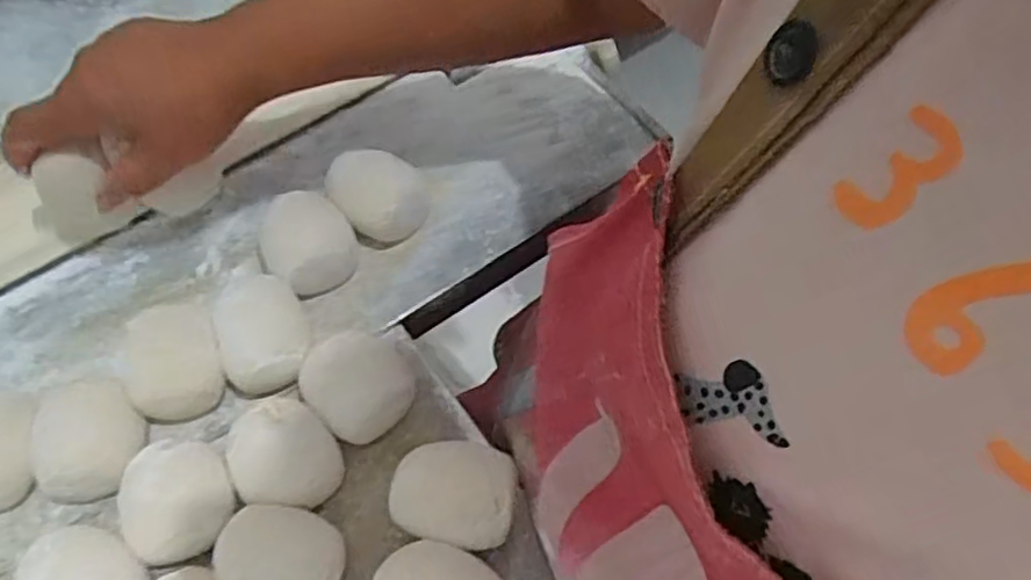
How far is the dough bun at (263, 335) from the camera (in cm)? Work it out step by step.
Endpoints: (262, 274), (262, 395)
Real span ≈ 7.1 cm
Apparent span = 395 - 274 = 121 px
Focal length ≈ 750 px
Distance = focal length * real span / apparent span = 750 * 7.1 / 121 = 44.0 cm
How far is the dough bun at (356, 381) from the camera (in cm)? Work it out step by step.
Endpoints: (322, 341), (391, 428)
Real span ≈ 6.4 cm
Apparent span = sqrt((391 - 322)^2 + (428 - 341)^2) = 111 px
Distance = focal length * real span / apparent span = 750 * 6.4 / 111 = 43.2 cm
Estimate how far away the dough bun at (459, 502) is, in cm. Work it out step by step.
Endpoints: (388, 498), (515, 498)
Real span ≈ 6.9 cm
Apparent span = 515 - 388 = 127 px
Distance = focal length * real span / apparent span = 750 * 6.9 / 127 = 40.7 cm
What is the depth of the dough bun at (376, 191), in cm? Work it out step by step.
Endpoints: (326, 195), (429, 195)
Real span ≈ 6.6 cm
Apparent span = 429 - 326 = 103 px
Distance = focal length * real span / apparent span = 750 * 6.6 / 103 = 48.1 cm
